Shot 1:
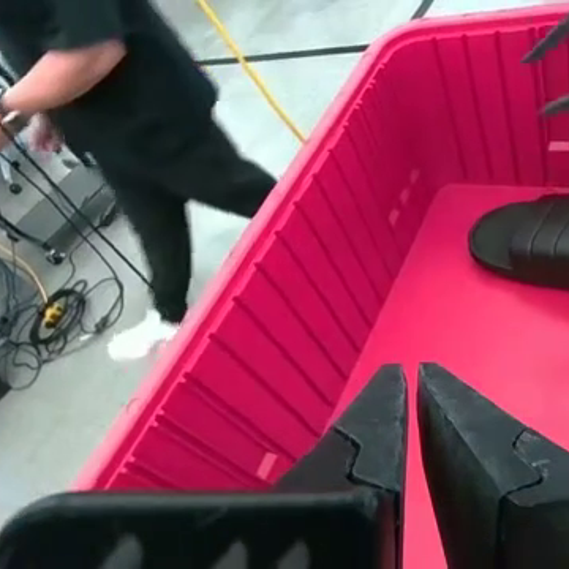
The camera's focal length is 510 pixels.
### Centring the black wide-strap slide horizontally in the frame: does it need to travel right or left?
left

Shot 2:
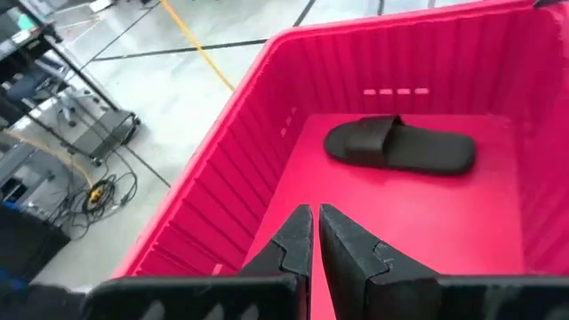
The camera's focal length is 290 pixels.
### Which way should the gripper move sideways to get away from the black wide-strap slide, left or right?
left

